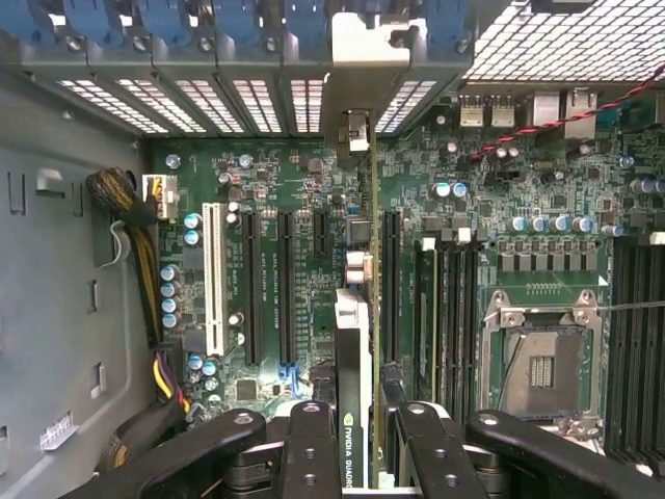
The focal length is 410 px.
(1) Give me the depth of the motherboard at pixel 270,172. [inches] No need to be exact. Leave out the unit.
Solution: 9
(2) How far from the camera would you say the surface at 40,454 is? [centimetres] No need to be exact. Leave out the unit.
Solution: 14
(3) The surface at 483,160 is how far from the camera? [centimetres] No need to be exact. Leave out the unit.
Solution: 24
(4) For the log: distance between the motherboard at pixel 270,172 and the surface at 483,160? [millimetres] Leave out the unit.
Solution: 125
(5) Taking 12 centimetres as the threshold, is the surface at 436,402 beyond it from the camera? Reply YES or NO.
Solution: YES.
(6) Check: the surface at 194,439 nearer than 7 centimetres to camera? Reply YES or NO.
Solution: NO.
